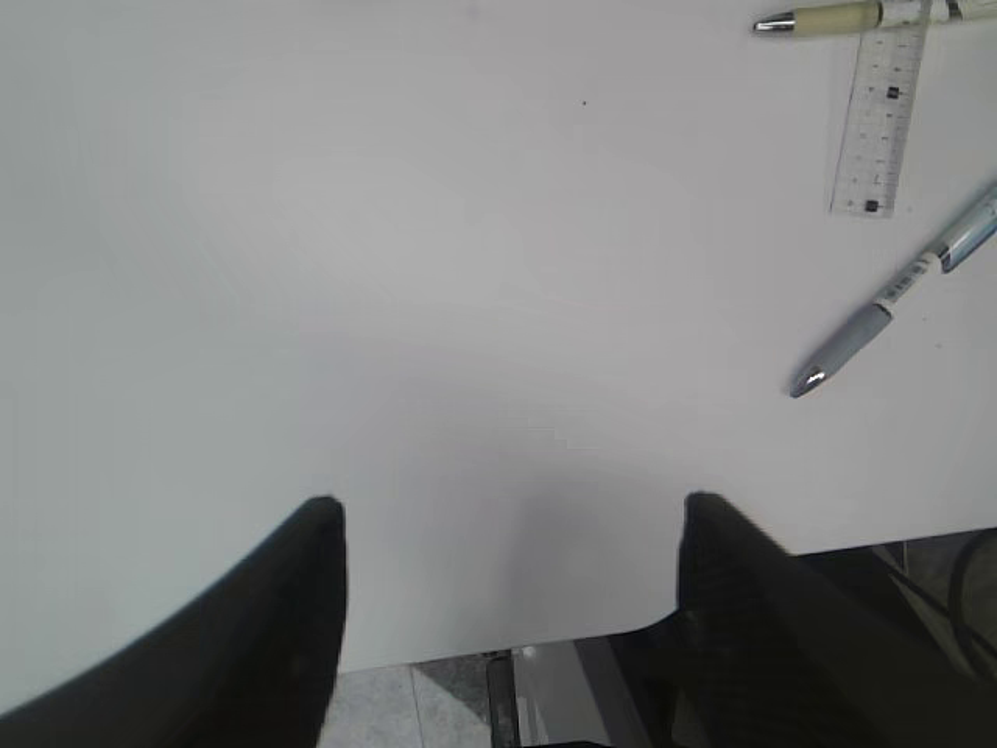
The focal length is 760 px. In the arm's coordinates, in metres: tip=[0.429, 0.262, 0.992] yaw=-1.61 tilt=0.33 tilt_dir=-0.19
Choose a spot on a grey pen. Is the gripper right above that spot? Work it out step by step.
Grey pen: pixel (963, 237)
Where the gripper would land: (480, 399)
Offset right in the image: about 0.218 m
Offset up in the image: about 0.076 m
Image right, in the arm's axes = (cos(yaw), sin(yaw)) = (cos(-1.61), sin(-1.61)) = (-0.039, -0.999)
Image up, in the arm's axes = (-sin(yaw), cos(yaw)) = (0.999, -0.039)
Move = offset right * image right + offset up * image up = 0.218 * (-0.039, -0.999) + 0.076 * (0.999, -0.039) = (0.067, -0.221) m
Target = tip + move = (0.429, 0.262) + (0.067, -0.221) = (0.496, 0.041) m
Length of the move = sqrt(0.067^2 + (-0.221)^2) = 0.231 m
Lined up (within 0.02 m)? 0.231 >= 0.02, so no
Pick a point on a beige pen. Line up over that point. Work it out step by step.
Beige pen: pixel (795, 27)
Where the gripper would land: (480, 399)
Offset right in the image: about 0.139 m
Offset up in the image: about 0.168 m
Image right, in the arm's axes = (cos(yaw), sin(yaw)) = (cos(-1.61), sin(-1.61)) = (-0.039, -0.999)
Image up, in the arm's axes = (-sin(yaw), cos(yaw)) = (0.999, -0.039)
Move = offset right * image right + offset up * image up = 0.139 * (-0.039, -0.999) + 0.168 * (0.999, -0.039) = (0.162, -0.145) m
Target = tip + move = (0.429, 0.262) + (0.162, -0.145) = (0.591, 0.117) m
Length of the move = sqrt(0.162^2 + (-0.145)^2) = 0.217 m
Lined up already (within 0.02 m)? 0.217 >= 0.02, so no
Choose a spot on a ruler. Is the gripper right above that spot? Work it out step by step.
Ruler: pixel (888, 66)
Where the gripper would land: (480, 399)
Offset right in the image: about 0.184 m
Offset up in the image: about 0.153 m
Image right, in the arm's axes = (cos(yaw), sin(yaw)) = (cos(-1.61), sin(-1.61)) = (-0.039, -0.999)
Image up, in the arm's axes = (-sin(yaw), cos(yaw)) = (0.999, -0.039)
Move = offset right * image right + offset up * image up = 0.184 * (-0.039, -0.999) + 0.153 * (0.999, -0.039) = (0.146, -0.190) m
Target = tip + move = (0.429, 0.262) + (0.146, -0.190) = (0.575, 0.072) m
Length of the move = sqrt(0.146^2 + (-0.190)^2) = 0.240 m
Lined up (within 0.02 m)? 0.240 >= 0.02, so no
